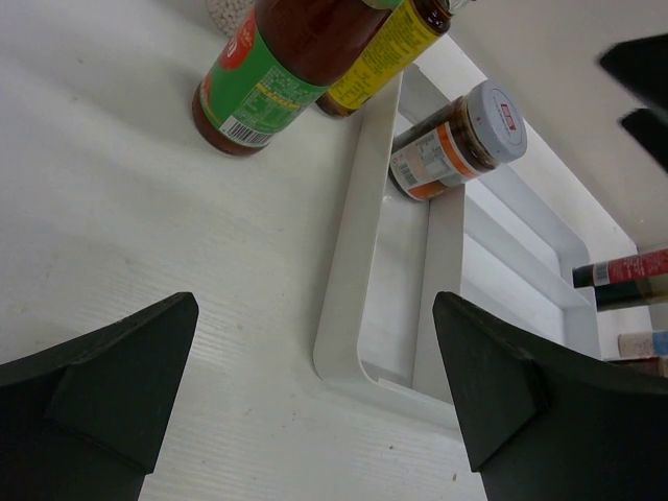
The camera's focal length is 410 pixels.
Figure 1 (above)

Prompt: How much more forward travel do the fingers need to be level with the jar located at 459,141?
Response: 16.8 centimetres

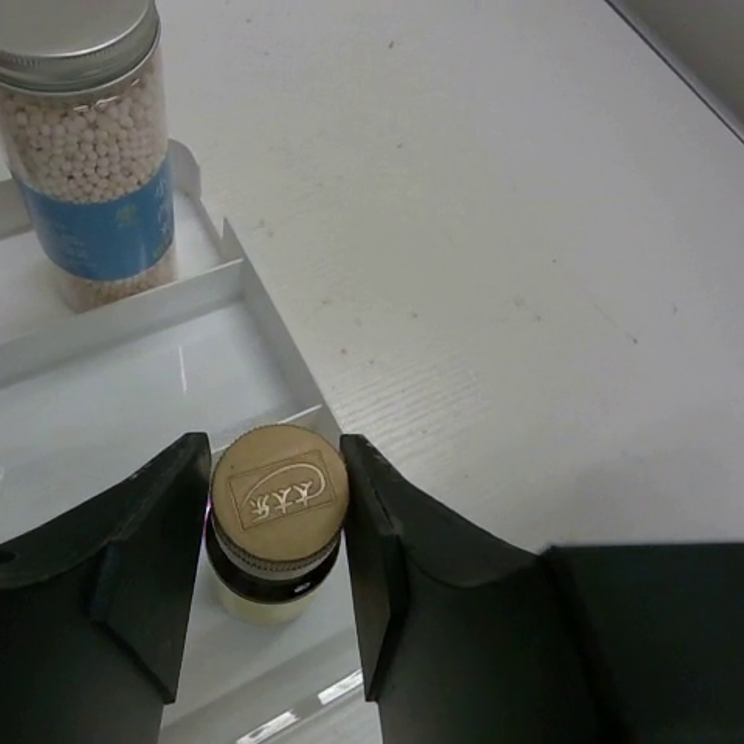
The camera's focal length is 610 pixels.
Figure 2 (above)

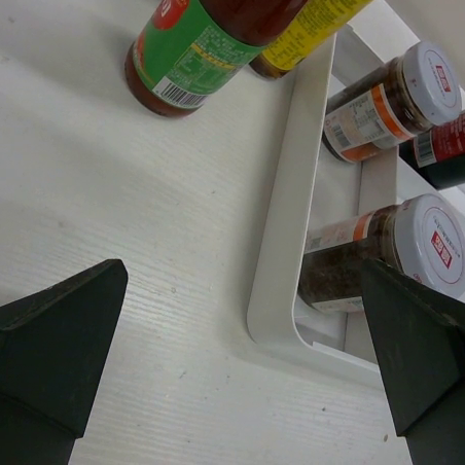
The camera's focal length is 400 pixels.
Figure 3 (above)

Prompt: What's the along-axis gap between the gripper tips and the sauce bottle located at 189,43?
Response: 10.9 centimetres

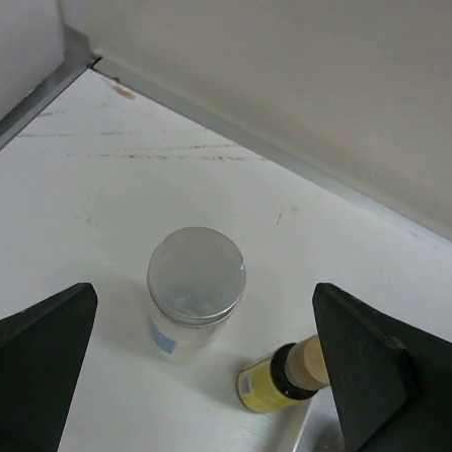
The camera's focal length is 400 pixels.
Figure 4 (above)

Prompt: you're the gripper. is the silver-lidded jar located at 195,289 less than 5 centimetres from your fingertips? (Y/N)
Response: N

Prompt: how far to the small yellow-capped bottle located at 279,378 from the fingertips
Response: 13.0 centimetres

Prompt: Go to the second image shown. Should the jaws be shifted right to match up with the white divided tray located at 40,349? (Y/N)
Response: N

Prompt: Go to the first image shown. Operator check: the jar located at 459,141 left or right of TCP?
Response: Right

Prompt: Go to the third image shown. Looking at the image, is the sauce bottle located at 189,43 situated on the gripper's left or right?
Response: Left

